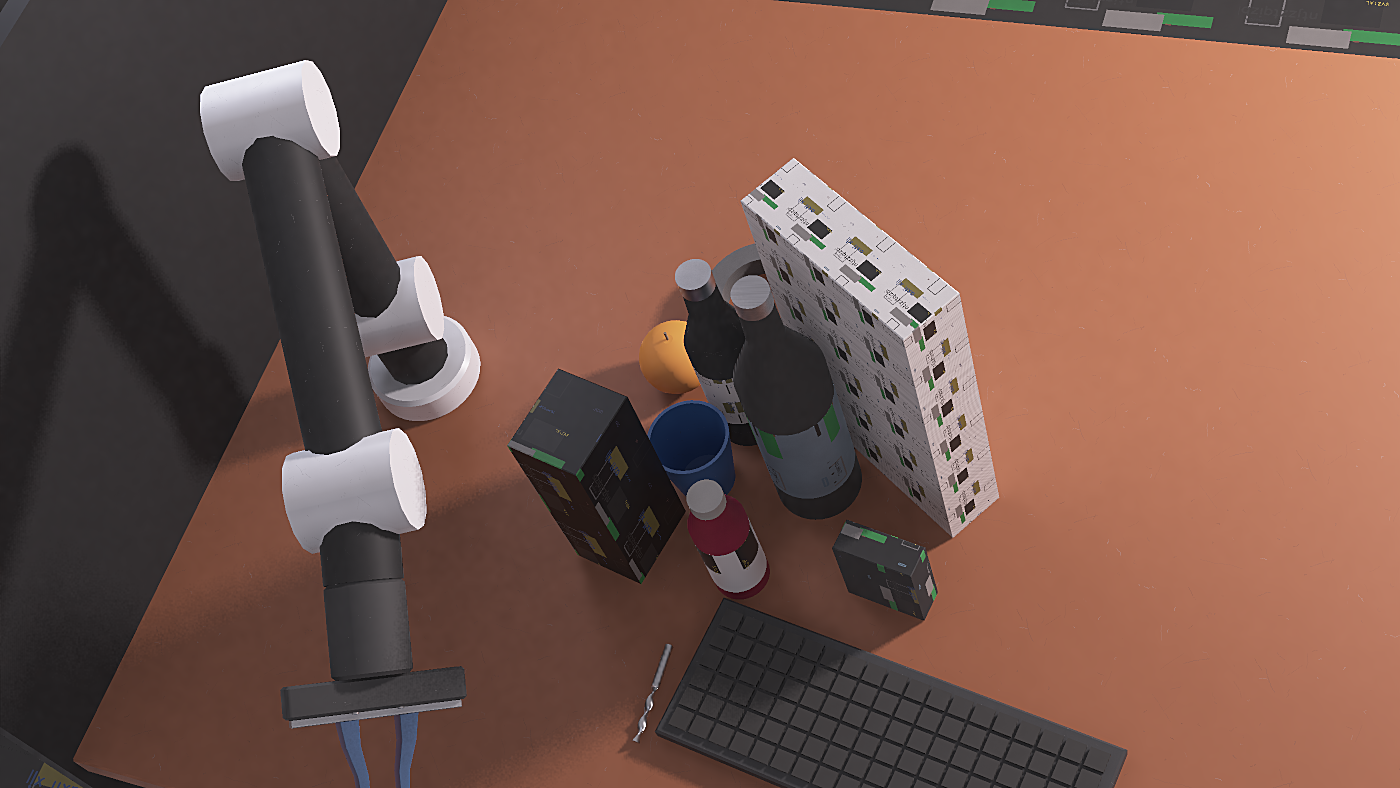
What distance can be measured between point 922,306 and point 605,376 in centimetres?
49.0

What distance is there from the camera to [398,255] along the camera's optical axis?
6.106 feet

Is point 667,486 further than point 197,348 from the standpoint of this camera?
No

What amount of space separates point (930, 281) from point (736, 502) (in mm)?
284

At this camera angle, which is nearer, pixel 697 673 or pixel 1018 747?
pixel 1018 747

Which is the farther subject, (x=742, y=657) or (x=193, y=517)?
(x=193, y=517)

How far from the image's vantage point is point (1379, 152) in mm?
1659

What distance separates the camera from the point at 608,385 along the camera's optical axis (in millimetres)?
1721

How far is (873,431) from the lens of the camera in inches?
60.41

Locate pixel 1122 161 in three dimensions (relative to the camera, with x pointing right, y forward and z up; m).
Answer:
(0.396, 1.718, 0.218)

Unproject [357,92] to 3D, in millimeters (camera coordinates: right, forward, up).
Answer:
(-354, 1897, 312)

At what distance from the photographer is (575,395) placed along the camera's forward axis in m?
1.475

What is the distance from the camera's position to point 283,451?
1767 millimetres

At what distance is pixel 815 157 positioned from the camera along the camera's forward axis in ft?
5.917

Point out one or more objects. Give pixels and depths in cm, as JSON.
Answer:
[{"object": "bottle", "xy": [726, 541], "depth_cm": 148.8}, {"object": "box", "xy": [879, 342], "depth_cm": 134.7}]

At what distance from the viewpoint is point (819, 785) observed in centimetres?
145.7

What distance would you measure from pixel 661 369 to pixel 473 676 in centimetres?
31.8

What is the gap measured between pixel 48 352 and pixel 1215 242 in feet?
3.341
